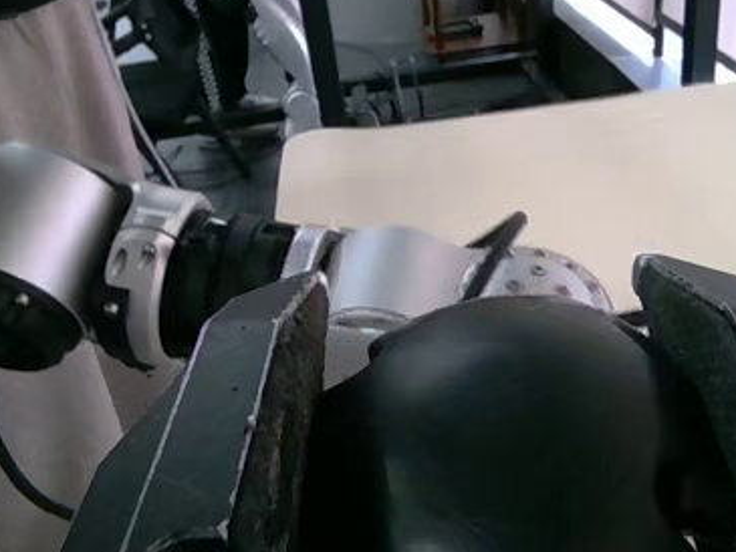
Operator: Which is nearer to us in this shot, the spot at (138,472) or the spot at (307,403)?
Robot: The spot at (138,472)
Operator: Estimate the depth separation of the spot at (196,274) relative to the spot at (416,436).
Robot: 9.3in
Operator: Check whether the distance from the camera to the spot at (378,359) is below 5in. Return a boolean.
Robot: True
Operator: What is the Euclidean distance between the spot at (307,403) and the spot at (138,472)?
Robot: 1.0in
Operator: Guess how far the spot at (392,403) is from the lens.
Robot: 3.1in
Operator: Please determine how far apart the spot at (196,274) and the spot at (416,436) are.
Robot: 9.7in
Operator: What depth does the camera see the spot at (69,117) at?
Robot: 29.9in
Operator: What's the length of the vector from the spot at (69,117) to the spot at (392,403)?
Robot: 29.7in
